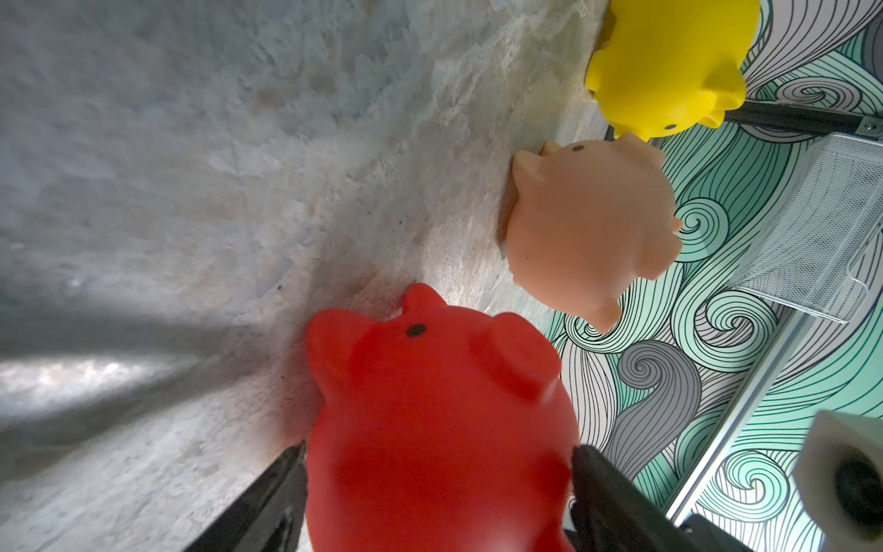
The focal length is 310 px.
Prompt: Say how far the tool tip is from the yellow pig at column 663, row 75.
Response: About 0.294 m straight-line.

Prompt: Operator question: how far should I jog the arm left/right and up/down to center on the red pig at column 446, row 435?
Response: I'd say 0.003 m to the right and 0.011 m up.

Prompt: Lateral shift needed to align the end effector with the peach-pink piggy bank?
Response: For the peach-pink piggy bank: 0.097 m to the right.

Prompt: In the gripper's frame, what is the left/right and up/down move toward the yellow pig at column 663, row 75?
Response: The in-plane displacement from the gripper axis to the yellow pig at column 663, row 75 amounts to 0.172 m to the right and 0.113 m up.

